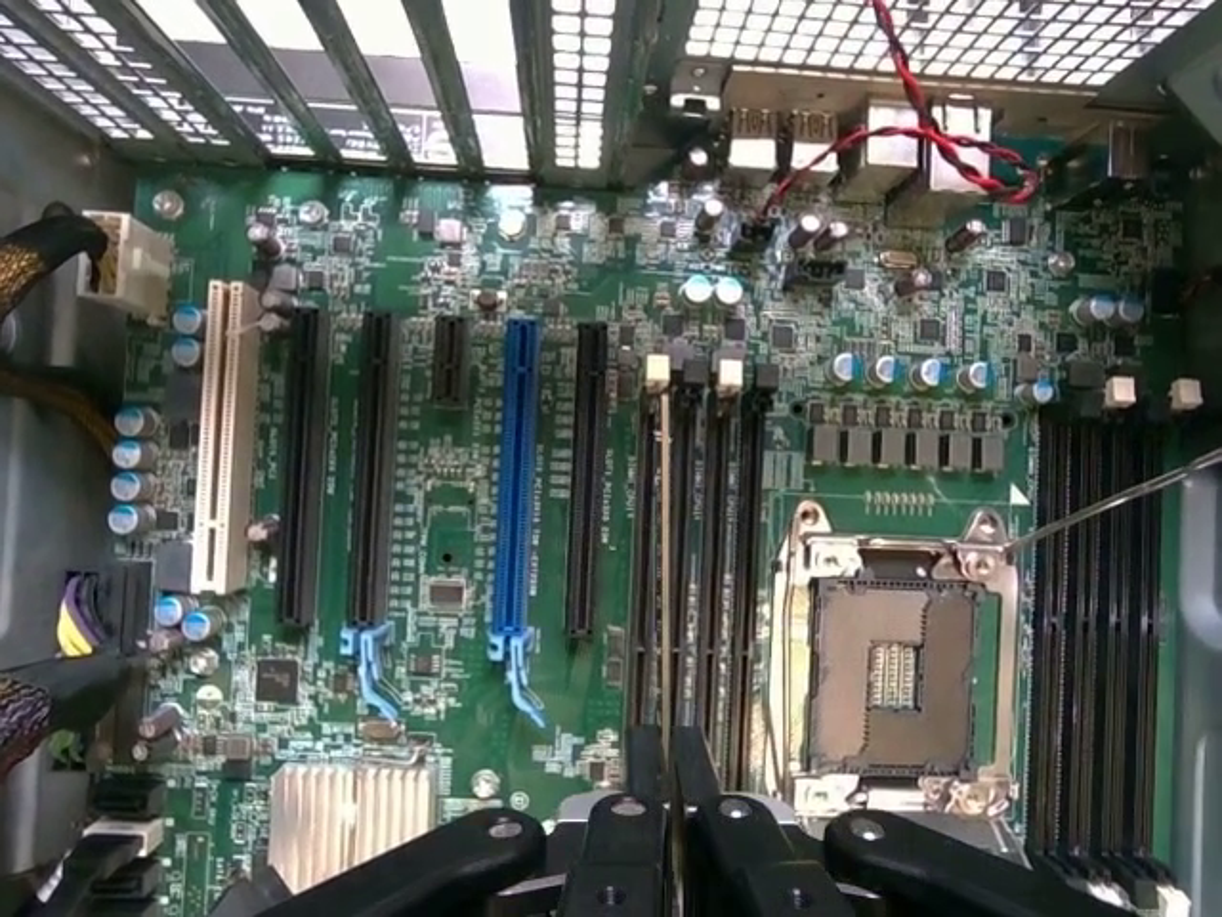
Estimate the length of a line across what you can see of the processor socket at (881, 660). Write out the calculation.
Real span ≈ 7.7 cm
Endpoints: (769, 658), (1016, 663)
Span in the image = √((1016 - 769)² + (663 - 658)²) = 247 px
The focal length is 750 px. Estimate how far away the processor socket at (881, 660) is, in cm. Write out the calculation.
Depth = focal length · real span / span in the image = 750 · 7.7 / 247 = 23.4 cm
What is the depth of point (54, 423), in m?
0.197
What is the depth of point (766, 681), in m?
0.225
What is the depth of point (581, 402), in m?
0.216
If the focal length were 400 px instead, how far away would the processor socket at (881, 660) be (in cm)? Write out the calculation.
Depth = focal length · real span / span in the image = 400 · 7.7 / 247 = 12.5 cm
